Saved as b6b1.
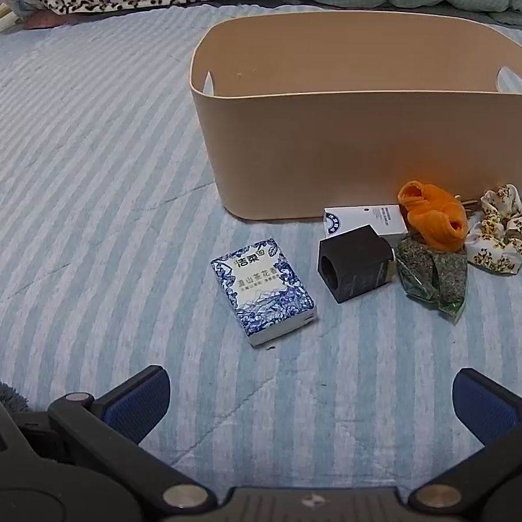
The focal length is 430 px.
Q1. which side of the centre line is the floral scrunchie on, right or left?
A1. right

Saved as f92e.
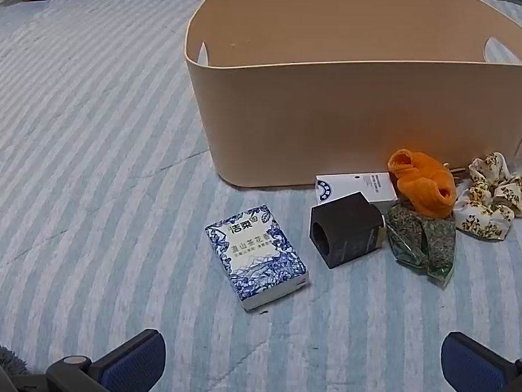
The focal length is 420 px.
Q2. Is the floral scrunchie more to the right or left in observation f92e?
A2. right

